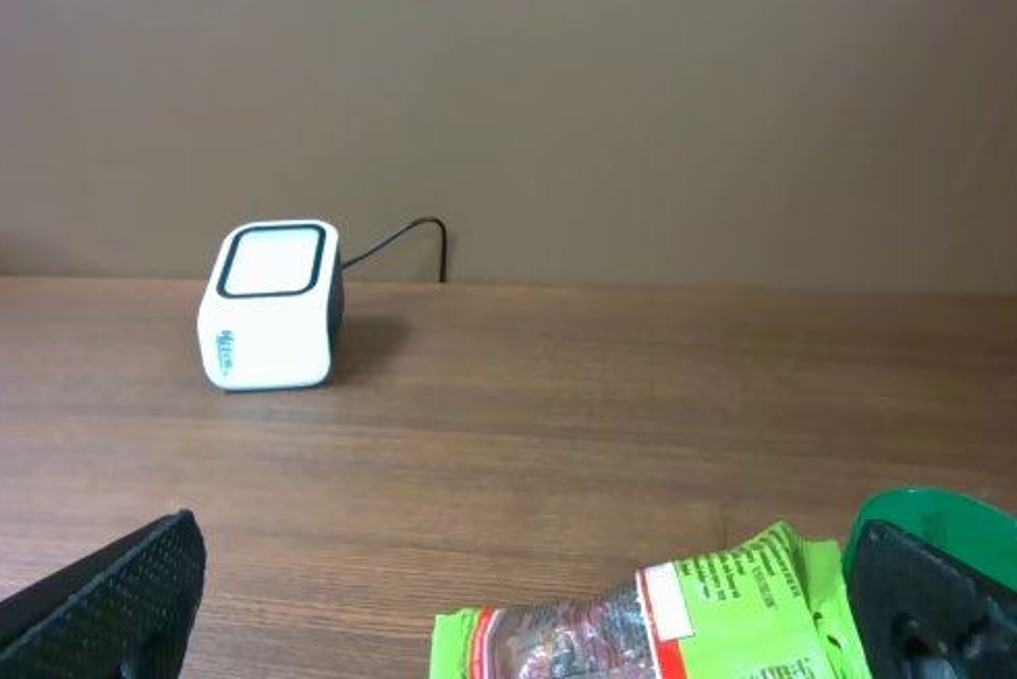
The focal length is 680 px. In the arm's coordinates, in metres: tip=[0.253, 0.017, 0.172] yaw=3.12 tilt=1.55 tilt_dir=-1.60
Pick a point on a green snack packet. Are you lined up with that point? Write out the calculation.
Green snack packet: at (725, 615)
Where the gripper would land, going straight down: below the picture
Error right in the picture ≈ 0.066 m
Error up in the picture ≈ 0.091 m
Picture right, in the arm's axes = (cos(yaw), sin(yaw)) = (cos(3.12), sin(3.12)) = (-1.000, 0.022)
Picture up, in the arm's axes = (-sin(yaw), cos(yaw)) = (-0.022, -1.000)
Move = error right × picture right + error up × picture up = 0.066 × (-1.000, 0.022) + 0.091 × (-0.022, -1.000) = (-0.068, -0.090) m
Target = tip + move = (0.253, 0.017) + (-0.068, -0.090) = (0.185, -0.073) m
Length of the move = √((-0.068)² + (-0.090)²) = 0.113 m
Lined up (within 0.02 m)? 0.113 ≥ 0.02, so no
